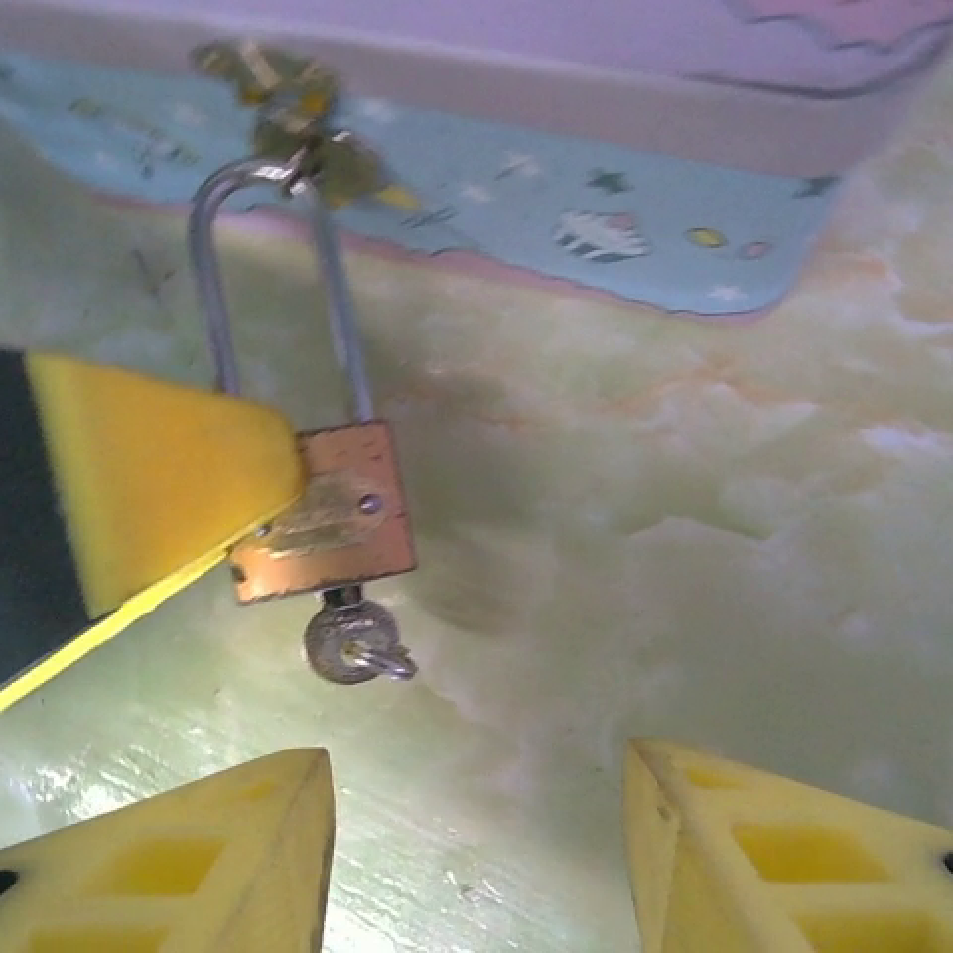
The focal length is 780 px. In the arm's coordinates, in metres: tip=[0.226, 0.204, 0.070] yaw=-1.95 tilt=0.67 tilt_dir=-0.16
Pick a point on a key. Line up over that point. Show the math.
Key: pixel (354, 644)
Spot straight below the gripper: (529, 730)
Gap right in the picture ≈ -0.025 m
Gap up in the picture ≈ 0.017 m
Picture right, in the arm's axes = (cos(yaw), sin(yaw)) = (cos(-1.95), sin(-1.95)) = (-0.370, -0.929)
Picture up, in the arm's axes = (-sin(yaw), cos(yaw)) = (0.929, -0.370)
Move = gap right × picture right + gap up × picture up = -0.025 × (-0.370, -0.929) + 0.017 × (0.929, -0.370) = (0.025, 0.017) m
New position = tip + move = (0.226, 0.204) + (0.025, 0.017) = (0.251, 0.221) m
Distance to move = √(0.025² + 0.017²) = 0.030 m
Lined up already (within 0.02 m)? 0.030 ≥ 0.02, so no
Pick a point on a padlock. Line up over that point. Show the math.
Padlock: pixel (328, 515)
Spot straight below the gripper: (529, 730)
Gap right in the picture ≈ -0.027 m
Gap up in the picture ≈ 0.037 m
Picture right, in the arm's axes = (cos(yaw), sin(yaw)) = (cos(-1.95), sin(-1.95)) = (-0.370, -0.929)
Picture up, in the arm's axes = (-sin(yaw), cos(yaw)) = (0.929, -0.370)
Move = gap right × picture right + gap up × picture up = -0.027 × (-0.370, -0.929) + 0.037 × (0.929, -0.370) = (0.044, 0.011) m
New position = tip + move = (0.226, 0.204) + (0.044, 0.011) = (0.270, 0.215) m
Distance to move = √(0.044² + 0.011²) = 0.045 m
Lined up already (within 0.02 m)? 0.045 ≥ 0.02, so no
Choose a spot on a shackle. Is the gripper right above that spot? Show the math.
Shackle: pixel (267, 276)
Spot straight below the gripper: (529, 730)
Gap right in the picture ≈ -0.056 m
Gap up in the picture ≈ 0.099 m
Picture right, in the arm's axes = (cos(yaw), sin(yaw)) = (cos(-1.95), sin(-1.95)) = (-0.370, -0.929)
Picture up, in the arm's axes = (-sin(yaw), cos(yaw)) = (0.929, -0.370)
Move = gap right × picture right + gap up × picture up = -0.056 × (-0.370, -0.929) + 0.099 × (0.929, -0.370) = (0.113, 0.015) m
New position = tip + move = (0.226, 0.204) + (0.113, 0.015) = (0.339, 0.219) m
Distance to move = √(0.113² + 0.015²) = 0.114 m
Lined up (within 0.02 m)? 0.114 ≥ 0.02, so no
